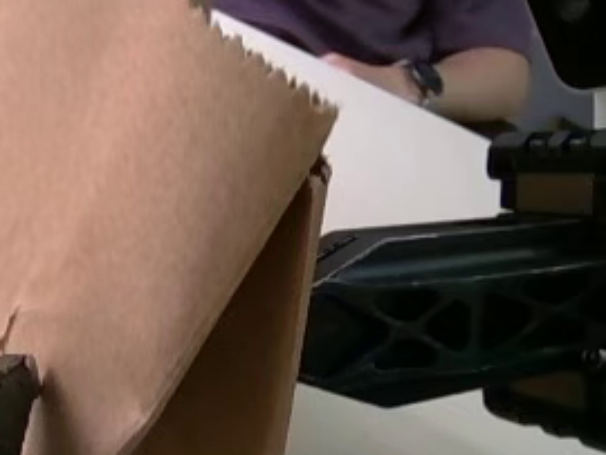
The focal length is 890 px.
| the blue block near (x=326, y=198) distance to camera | no blue block in view |
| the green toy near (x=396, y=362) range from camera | green toy not visible |
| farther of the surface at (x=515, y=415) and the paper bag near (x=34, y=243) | the surface at (x=515, y=415) |
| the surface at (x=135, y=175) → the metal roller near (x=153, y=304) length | not visible |
